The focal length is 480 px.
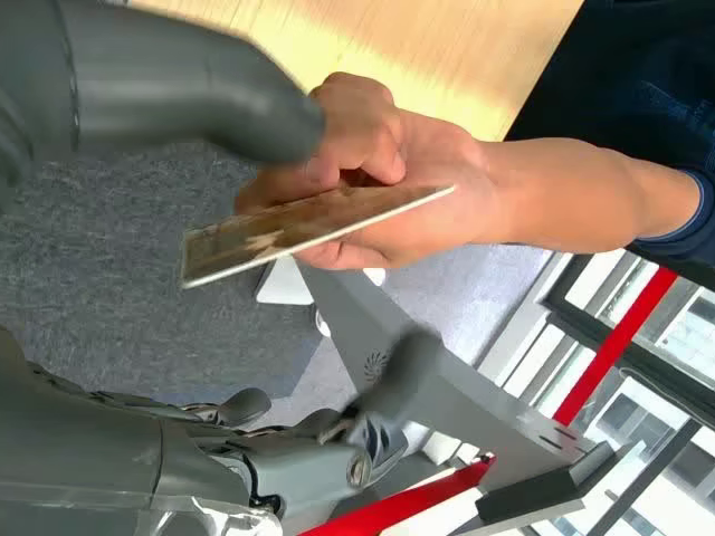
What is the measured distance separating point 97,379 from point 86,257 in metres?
0.394

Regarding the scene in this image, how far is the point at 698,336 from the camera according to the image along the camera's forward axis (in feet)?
9.467

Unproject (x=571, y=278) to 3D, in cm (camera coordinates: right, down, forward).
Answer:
(133.9, 6.8, 313.7)

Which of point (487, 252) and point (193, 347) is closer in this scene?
point (193, 347)

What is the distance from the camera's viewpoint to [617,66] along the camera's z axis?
0.623 meters

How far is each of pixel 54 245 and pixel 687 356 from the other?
323.9 cm

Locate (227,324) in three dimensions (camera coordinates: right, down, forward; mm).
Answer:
(-403, 175, 1460)

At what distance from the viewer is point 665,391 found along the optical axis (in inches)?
111.15

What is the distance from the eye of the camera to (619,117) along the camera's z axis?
60.3cm

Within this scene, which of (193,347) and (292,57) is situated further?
(193,347)

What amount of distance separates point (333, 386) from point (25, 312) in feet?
4.234

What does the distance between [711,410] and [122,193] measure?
3.072m

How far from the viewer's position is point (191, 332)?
138.3 cm

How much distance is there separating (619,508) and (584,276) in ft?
4.610

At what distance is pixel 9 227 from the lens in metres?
0.911

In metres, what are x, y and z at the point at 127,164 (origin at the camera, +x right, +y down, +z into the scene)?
(-0.497, -0.224, 1.004)

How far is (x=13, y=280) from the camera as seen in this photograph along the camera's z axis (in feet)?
3.176

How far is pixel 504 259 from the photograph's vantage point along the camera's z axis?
255.5cm

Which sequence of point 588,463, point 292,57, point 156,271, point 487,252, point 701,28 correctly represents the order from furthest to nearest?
point 487,252 → point 156,271 → point 588,463 → point 701,28 → point 292,57

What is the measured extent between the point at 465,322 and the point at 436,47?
2340 millimetres

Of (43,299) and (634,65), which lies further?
(43,299)

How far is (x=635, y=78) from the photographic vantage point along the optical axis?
23.78 inches

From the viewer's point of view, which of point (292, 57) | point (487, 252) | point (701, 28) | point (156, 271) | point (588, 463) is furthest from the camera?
point (487, 252)
